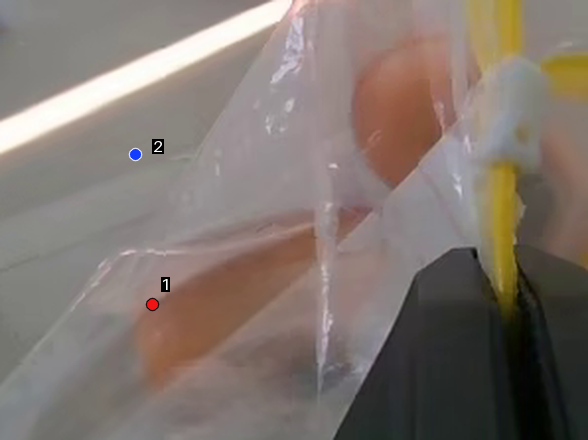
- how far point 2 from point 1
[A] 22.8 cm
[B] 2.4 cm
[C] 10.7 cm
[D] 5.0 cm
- [C]
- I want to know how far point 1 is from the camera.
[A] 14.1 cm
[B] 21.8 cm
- [B]
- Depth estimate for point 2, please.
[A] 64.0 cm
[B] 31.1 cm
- [B]
